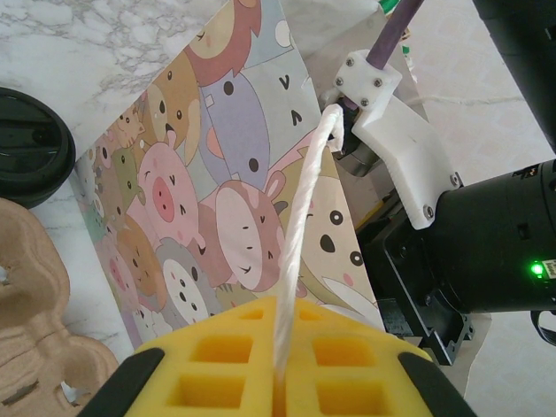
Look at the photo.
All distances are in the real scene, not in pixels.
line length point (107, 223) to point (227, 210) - 15.9 centimeters
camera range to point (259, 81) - 13.2 centimeters
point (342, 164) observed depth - 16.5 centimeters
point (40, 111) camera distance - 26.1 centimeters
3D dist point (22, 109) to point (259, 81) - 21.9 centimeters
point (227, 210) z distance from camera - 16.1 centimeters
